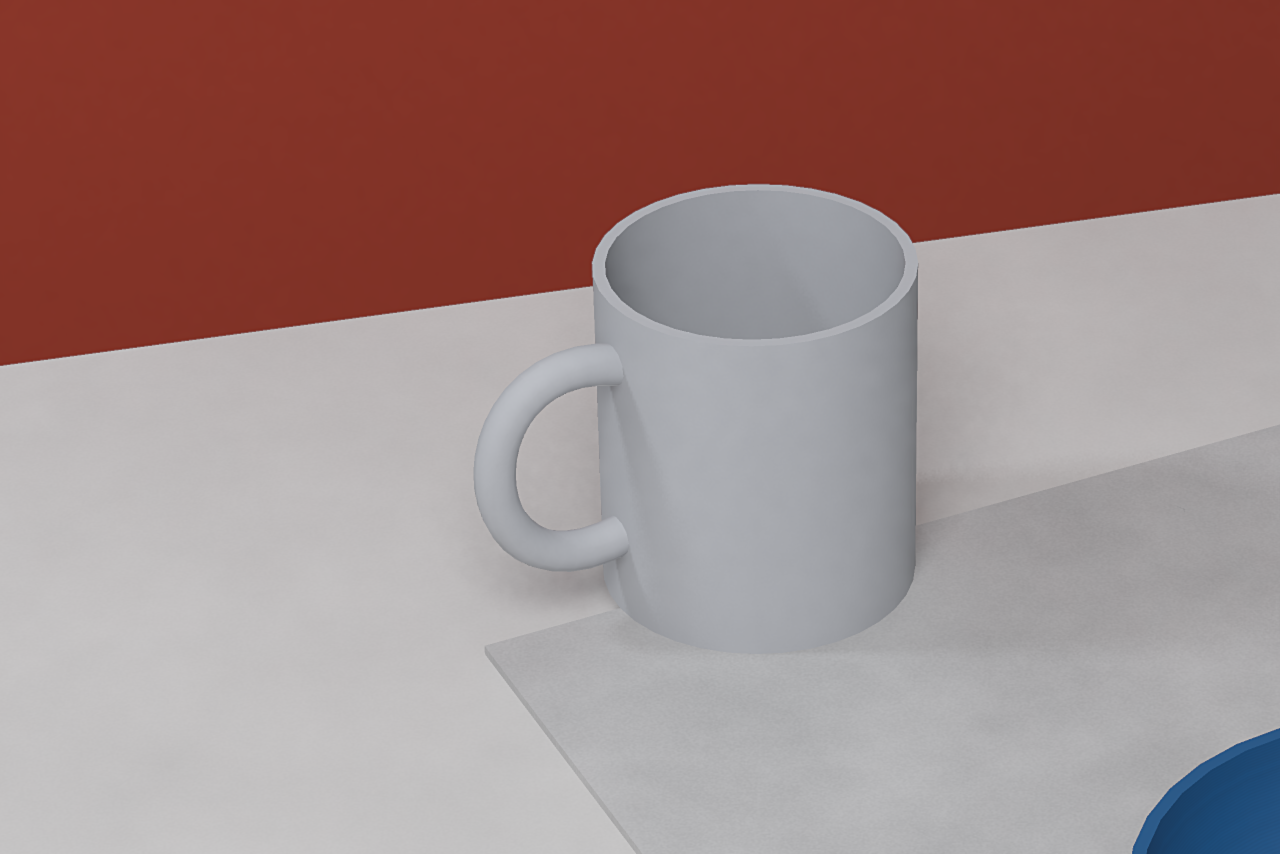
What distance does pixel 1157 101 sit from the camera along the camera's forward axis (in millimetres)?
1470

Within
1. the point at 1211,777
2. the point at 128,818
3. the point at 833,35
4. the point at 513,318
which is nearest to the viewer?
the point at 1211,777

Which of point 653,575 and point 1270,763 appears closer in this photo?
point 1270,763

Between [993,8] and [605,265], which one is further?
[993,8]

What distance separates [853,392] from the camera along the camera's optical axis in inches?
39.86

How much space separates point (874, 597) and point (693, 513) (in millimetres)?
53

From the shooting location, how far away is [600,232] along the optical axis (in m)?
1.45

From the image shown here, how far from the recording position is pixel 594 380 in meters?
1.02

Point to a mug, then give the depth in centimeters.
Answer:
[737, 434], 101.1 centimeters

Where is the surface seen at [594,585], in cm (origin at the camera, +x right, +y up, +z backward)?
(-1.1, -3.9, -107.4)

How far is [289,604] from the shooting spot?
107.0 cm

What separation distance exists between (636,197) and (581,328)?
0.882 feet

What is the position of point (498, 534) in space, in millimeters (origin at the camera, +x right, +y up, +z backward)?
(-33, -25, -1028)

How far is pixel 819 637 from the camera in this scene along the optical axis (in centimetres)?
104.4

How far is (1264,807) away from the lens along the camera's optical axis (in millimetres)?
936

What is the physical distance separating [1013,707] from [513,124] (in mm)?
449

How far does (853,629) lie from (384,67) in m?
0.41

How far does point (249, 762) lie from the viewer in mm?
1015
